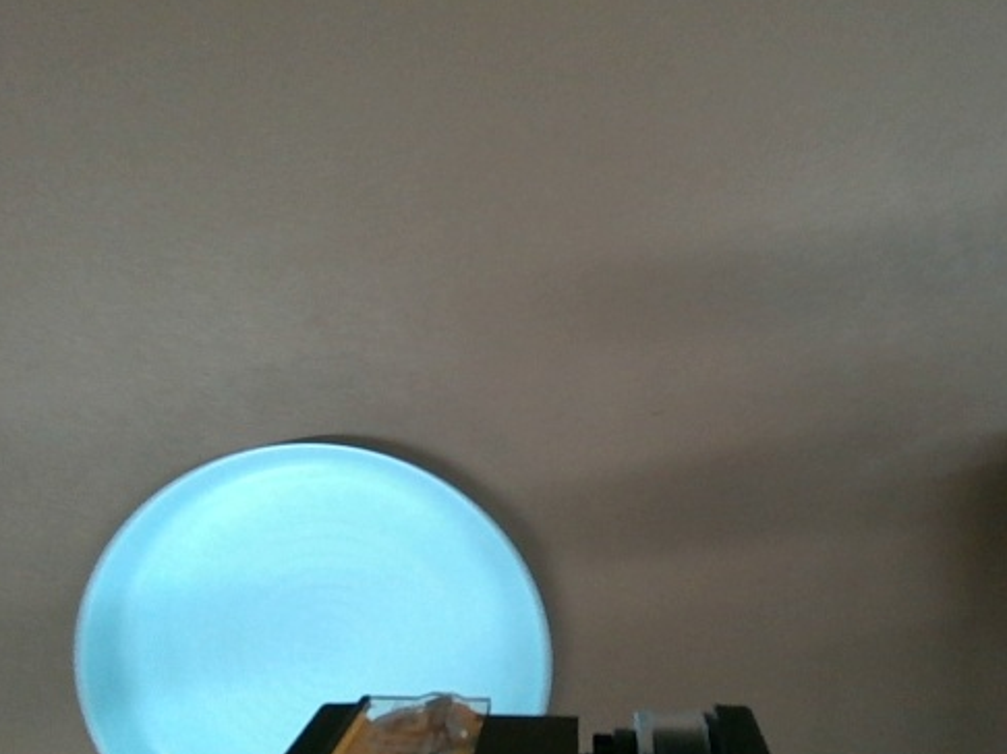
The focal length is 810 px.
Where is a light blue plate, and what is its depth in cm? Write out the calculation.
Location: (295, 578)
Endpoints: (78, 673), (512, 547)
Apparent size = √((512 − 78)² + (673 − 547)²) = 452 px
Physical size ≈ 17.7 cm
Distance from the camera = focal length × physical size / apparent size = 810 × 17.7 / 452 = 31.7 cm
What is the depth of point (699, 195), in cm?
32.5
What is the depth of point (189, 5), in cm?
29.4
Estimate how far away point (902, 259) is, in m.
0.34
